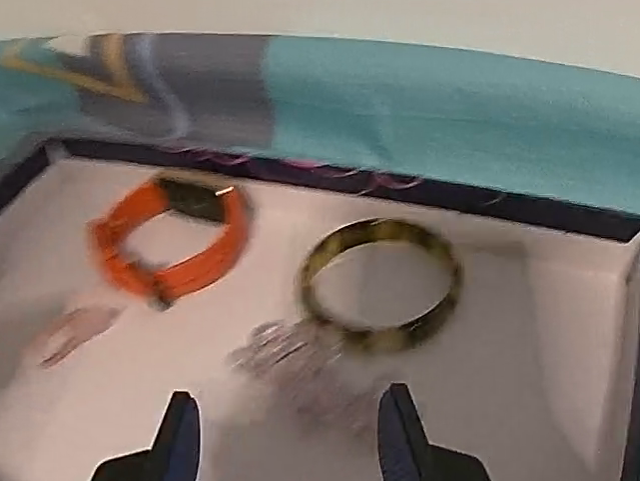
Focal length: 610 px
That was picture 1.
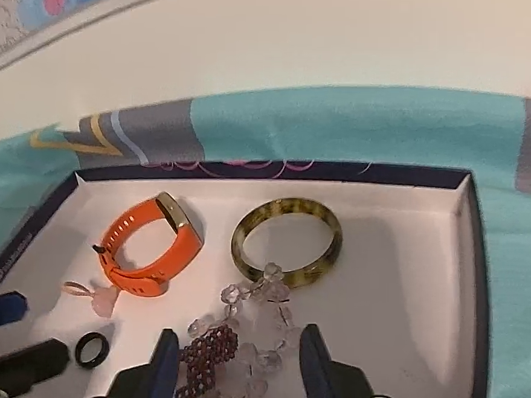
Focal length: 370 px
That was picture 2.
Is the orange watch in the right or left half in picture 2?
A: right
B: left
B
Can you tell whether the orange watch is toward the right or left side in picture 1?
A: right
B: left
B
